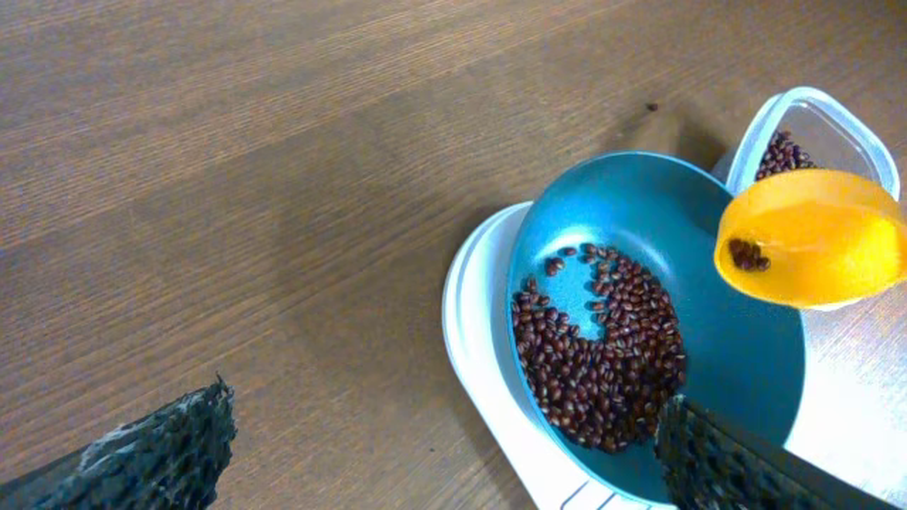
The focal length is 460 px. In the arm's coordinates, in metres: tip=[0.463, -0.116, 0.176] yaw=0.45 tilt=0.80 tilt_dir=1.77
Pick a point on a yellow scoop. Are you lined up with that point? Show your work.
Yellow scoop: pixel (819, 217)
Where the gripper would land, going straight down: (373, 407)
Offset right in the image ≈ 0.158 m
Offset up in the image ≈ 0.074 m
Image right, in the arm's axes = (cos(yaw), sin(yaw)) = (cos(0.45), sin(0.45)) = (0.900, 0.435)
Image up, in the arm's axes = (-sin(yaw), cos(yaw)) = (-0.435, 0.900)
Move = offset right × image right + offset up × image up = 0.158 × (0.900, 0.435) + 0.074 × (-0.435, 0.900) = (0.110, 0.135) m
Target = tip + move = (0.463, -0.116) + (0.110, 0.135) = (0.573, 0.019) m
Length of the move = √(0.110² + 0.135²) = 0.174 m
Lined up (within 0.02 m)? 0.174 ≥ 0.02, so no
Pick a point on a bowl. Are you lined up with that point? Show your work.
Bowl: pixel (634, 200)
Where the gripper would land, going straight down: (373, 407)
Offset right in the image ≈ 0.140 m
Offset up in the image ≈ 0.117 m
Image right, in the arm's axes = (cos(yaw), sin(yaw)) = (cos(0.45), sin(0.45)) = (0.900, 0.435)
Image up, in the arm's axes = (-sin(yaw), cos(yaw)) = (-0.435, 0.900)
Move = offset right × image right + offset up × image up = 0.140 × (0.900, 0.435) + 0.117 × (-0.435, 0.900) = (0.075, 0.166) m
Target = tip + move = (0.463, -0.116) + (0.075, 0.166) = (0.538, 0.050) m
Length of the move = √(0.075² + 0.166²) = 0.182 m
Lined up (within 0.02 m)? 0.182 ≥ 0.02, so no
